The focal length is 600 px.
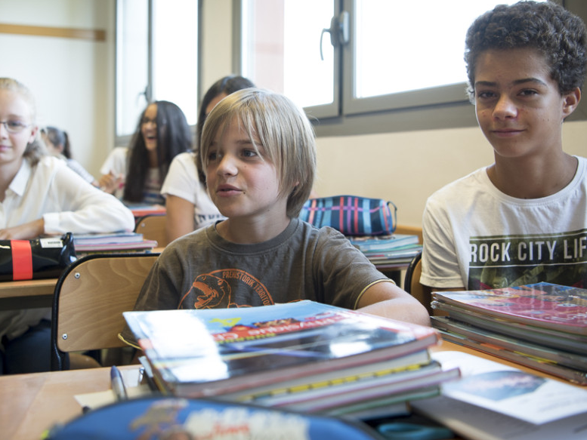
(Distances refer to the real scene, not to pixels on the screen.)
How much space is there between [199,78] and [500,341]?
13.0 feet

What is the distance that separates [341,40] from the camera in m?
2.95

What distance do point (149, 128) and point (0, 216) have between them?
5.44 ft

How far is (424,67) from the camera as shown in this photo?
2.59 m

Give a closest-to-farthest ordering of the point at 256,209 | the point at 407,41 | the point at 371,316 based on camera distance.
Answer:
1. the point at 371,316
2. the point at 256,209
3. the point at 407,41

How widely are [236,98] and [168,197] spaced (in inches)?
55.6

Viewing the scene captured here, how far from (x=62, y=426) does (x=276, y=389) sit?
184mm

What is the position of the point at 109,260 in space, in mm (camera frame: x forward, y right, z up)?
(1335, -416, -91)

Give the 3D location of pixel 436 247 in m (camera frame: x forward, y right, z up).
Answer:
(1.44, 0.34, -0.06)

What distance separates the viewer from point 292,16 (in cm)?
362

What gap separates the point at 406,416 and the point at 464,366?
0.54 feet

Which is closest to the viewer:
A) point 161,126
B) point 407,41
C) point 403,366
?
point 403,366

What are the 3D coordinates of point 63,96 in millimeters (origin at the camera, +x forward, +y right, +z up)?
(6723, -2657, 1428)

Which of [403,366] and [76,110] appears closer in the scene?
[403,366]

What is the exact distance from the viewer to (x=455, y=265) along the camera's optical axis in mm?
1409

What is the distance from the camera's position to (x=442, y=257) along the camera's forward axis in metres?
1.42

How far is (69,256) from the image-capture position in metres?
1.65

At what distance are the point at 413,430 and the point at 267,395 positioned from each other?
0.16 m

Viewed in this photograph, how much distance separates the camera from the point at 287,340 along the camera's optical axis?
0.62m

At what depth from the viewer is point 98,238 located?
192 cm

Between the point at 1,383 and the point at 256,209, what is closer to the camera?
the point at 1,383

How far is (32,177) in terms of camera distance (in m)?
2.15

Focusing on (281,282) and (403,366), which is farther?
(281,282)
